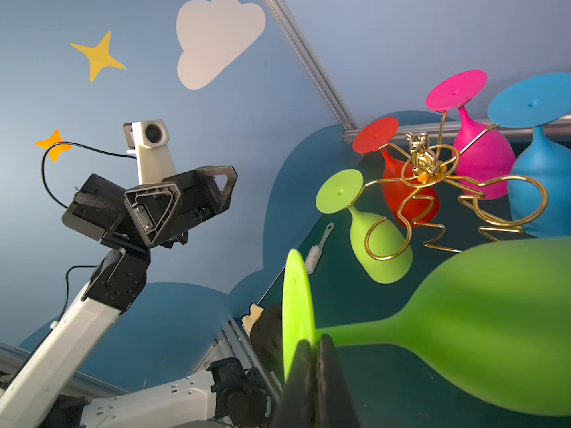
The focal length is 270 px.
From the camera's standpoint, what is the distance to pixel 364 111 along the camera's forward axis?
2.866 ft

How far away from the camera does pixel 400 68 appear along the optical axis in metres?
0.650

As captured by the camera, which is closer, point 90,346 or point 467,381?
point 467,381

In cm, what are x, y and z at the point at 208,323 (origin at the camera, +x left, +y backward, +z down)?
(23.1, -87.5, 31.2)

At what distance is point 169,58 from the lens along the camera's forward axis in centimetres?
68.9

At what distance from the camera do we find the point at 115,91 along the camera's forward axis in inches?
25.81

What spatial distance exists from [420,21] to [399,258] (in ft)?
1.577

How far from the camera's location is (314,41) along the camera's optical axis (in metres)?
0.785

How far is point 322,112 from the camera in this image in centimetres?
92.0

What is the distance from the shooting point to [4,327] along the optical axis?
0.659 m

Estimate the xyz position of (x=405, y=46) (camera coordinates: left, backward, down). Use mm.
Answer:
(-286, -596, -372)

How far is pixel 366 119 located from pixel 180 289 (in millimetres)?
771

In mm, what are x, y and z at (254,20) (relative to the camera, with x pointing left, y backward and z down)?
(89, -760, -525)

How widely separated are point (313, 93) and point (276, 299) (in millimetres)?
633

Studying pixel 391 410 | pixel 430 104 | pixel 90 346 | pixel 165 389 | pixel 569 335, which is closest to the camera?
pixel 569 335

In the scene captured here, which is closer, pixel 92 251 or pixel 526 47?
pixel 526 47

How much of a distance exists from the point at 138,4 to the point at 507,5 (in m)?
0.771

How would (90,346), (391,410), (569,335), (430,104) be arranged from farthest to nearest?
1. (391,410)
2. (90,346)
3. (430,104)
4. (569,335)

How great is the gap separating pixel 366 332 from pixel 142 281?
1.280 feet

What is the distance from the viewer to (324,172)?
0.969 meters

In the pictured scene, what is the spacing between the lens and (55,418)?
43.2cm

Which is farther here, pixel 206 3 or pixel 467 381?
pixel 206 3

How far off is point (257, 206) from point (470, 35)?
26.44 inches
